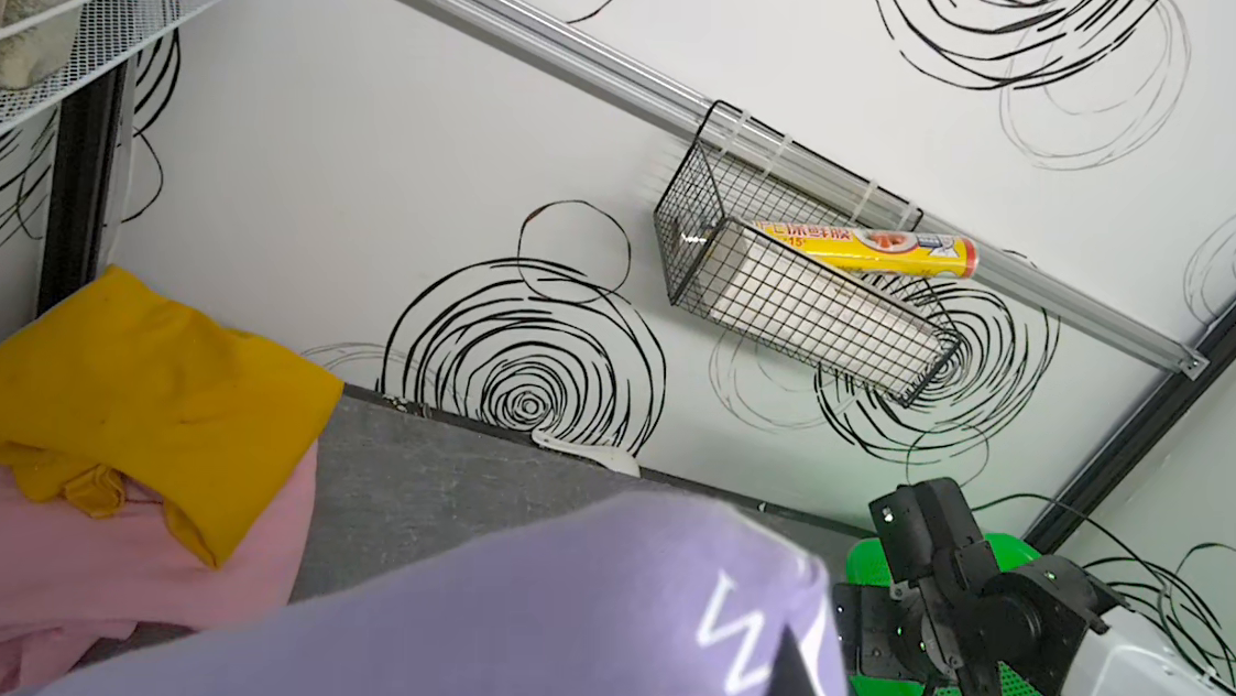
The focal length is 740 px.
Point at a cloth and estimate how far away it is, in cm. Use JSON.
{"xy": [122, 389], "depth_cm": 50.9}
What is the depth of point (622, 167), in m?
0.739
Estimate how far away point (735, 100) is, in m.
0.721
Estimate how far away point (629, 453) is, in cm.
89.7
